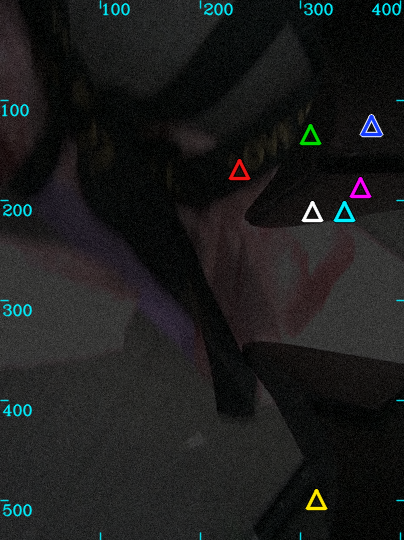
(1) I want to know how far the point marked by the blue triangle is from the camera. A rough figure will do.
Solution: 54 mm
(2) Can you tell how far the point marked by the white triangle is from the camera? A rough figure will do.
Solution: 116 mm
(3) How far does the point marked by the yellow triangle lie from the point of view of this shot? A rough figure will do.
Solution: 306 mm
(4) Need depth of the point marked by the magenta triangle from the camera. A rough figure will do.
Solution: 88 mm
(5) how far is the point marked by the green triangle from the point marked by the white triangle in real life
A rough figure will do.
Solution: 38 mm
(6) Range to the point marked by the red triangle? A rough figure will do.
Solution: 171 mm
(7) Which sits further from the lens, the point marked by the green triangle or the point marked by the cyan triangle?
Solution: The point marked by the cyan triangle
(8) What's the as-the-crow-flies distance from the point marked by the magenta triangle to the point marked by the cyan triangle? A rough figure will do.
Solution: 28 mm
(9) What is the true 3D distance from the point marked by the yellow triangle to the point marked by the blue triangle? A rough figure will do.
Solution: 336 mm
